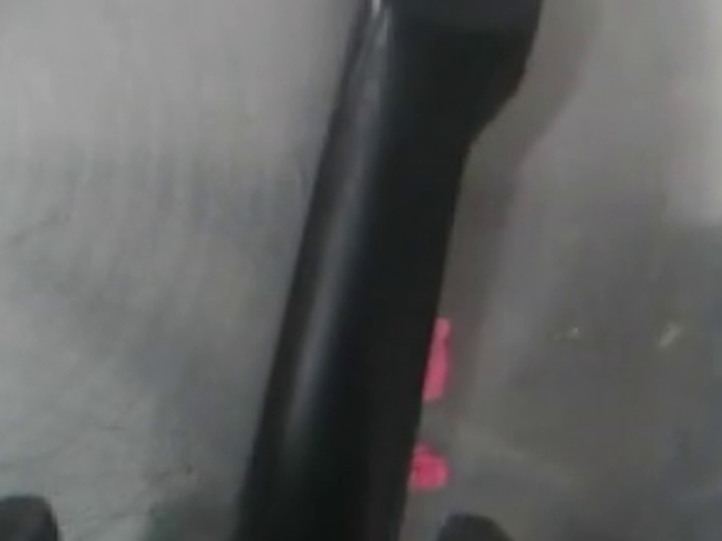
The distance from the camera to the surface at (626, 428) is 16 cm.
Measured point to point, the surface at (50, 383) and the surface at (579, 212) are 7 cm apart.
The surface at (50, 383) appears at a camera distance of 14 cm.
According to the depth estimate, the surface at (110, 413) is 14 cm from the camera.
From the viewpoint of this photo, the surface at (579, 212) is 16 cm away.
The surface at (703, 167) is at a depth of 16 cm.
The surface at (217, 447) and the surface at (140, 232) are 3 cm apart.
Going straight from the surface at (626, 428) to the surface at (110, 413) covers 6 cm.
